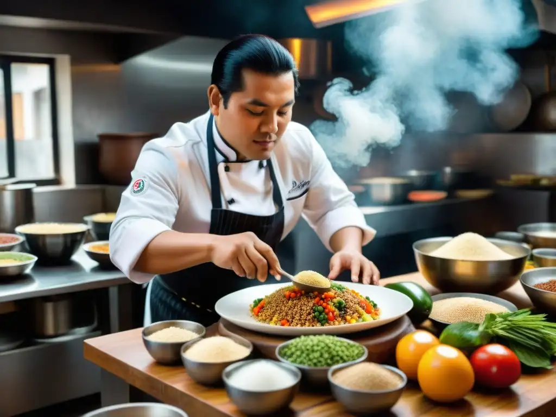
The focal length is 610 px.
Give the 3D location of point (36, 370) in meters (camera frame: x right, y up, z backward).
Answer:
(-1.10, -0.74, -2.75)

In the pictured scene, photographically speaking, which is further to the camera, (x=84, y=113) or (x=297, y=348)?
(x=84, y=113)

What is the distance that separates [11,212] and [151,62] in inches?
61.0

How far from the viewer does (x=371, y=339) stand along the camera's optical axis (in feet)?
4.75

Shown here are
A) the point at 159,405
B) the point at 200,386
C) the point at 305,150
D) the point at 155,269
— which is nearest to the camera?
the point at 159,405

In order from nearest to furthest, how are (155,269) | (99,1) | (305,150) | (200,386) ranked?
(200,386) < (155,269) < (305,150) < (99,1)

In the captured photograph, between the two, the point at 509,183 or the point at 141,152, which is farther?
the point at 509,183

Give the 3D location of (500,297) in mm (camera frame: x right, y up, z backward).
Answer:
(759, -305, -2068)

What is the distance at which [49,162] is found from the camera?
4.11 metres

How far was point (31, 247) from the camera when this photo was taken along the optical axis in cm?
293

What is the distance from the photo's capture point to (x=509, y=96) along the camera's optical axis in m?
4.66

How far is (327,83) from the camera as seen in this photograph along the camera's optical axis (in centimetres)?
475

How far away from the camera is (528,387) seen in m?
1.34

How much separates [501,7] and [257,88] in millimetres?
2596

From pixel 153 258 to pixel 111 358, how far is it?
1.24 feet

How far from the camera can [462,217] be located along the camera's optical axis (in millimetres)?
5121

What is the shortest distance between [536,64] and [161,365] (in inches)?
168

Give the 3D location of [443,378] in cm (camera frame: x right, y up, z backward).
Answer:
(33, -34, -121)

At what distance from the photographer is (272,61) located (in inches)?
70.6

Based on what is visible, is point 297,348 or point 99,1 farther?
point 99,1

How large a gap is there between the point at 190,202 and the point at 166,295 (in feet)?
1.27

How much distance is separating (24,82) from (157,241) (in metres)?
2.76

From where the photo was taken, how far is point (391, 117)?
442cm
